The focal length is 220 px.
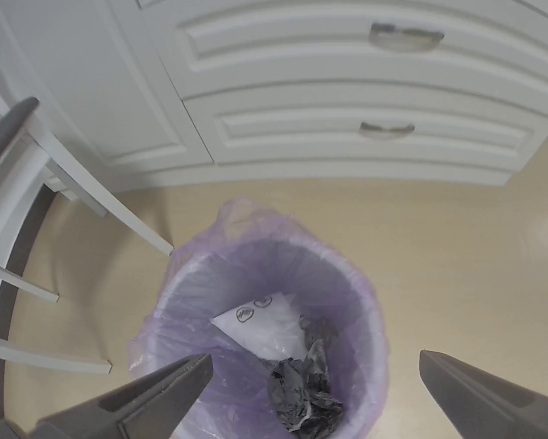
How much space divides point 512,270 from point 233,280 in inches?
23.38

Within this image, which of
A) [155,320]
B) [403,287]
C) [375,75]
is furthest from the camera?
[403,287]

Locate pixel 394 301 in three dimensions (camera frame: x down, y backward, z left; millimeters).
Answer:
(158, -378, -232)

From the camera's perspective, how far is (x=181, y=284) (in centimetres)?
23.3

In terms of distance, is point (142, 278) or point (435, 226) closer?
point (435, 226)

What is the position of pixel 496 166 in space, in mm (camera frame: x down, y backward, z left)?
(-150, -389, -539)

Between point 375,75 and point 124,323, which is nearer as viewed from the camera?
point 375,75

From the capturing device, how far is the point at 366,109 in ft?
1.25

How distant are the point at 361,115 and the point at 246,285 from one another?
1.201ft

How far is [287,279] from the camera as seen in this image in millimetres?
255

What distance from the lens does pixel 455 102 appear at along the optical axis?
30.9 centimetres

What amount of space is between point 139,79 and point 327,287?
49.8cm

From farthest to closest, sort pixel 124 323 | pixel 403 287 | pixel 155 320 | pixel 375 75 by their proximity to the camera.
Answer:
pixel 124 323 → pixel 403 287 → pixel 375 75 → pixel 155 320

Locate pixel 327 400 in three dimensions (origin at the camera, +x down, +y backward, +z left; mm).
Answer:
(159, -157, -42)

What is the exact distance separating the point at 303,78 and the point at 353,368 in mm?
419

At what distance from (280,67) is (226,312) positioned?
38.0 centimetres

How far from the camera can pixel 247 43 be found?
315mm

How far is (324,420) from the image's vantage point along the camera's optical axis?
0.475 ft

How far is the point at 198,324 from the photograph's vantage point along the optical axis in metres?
0.24

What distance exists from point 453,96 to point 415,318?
1.394ft

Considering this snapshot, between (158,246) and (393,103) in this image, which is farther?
(158,246)

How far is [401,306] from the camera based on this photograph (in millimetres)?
369

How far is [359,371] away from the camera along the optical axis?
157 millimetres
